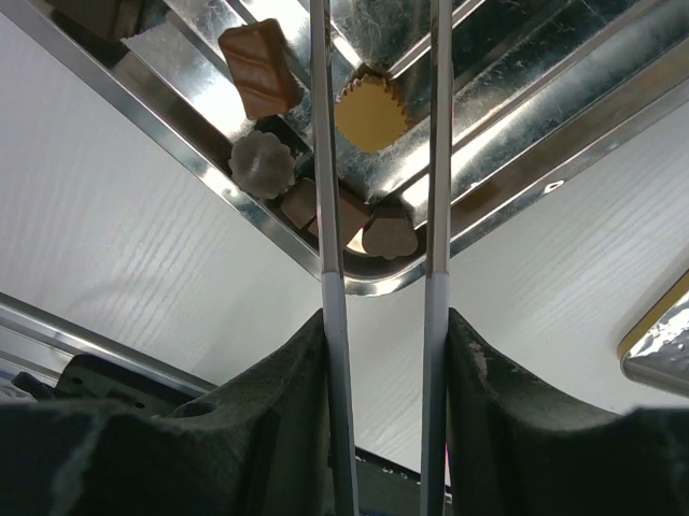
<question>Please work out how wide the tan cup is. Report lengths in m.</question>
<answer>0.028 meters</answer>
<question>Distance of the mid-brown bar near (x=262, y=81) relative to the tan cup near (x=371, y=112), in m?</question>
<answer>0.044 meters</answer>
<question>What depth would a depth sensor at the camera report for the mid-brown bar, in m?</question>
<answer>0.181 meters</answer>
